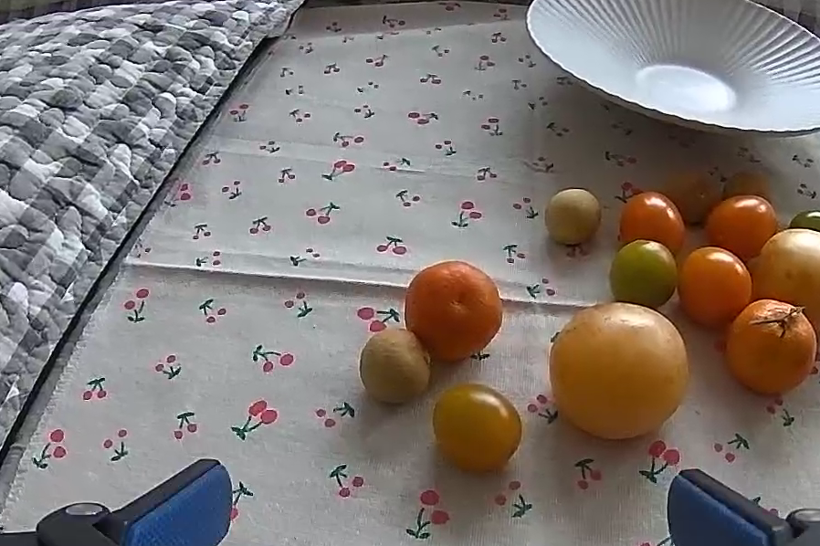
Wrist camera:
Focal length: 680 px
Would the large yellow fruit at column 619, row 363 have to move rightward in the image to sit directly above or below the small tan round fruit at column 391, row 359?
no
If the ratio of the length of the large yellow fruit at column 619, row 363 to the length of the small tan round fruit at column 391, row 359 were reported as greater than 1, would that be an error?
no
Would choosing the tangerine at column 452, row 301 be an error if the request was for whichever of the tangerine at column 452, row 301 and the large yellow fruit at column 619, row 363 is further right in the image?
yes
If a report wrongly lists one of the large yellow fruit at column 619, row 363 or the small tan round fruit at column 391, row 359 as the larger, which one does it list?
the small tan round fruit
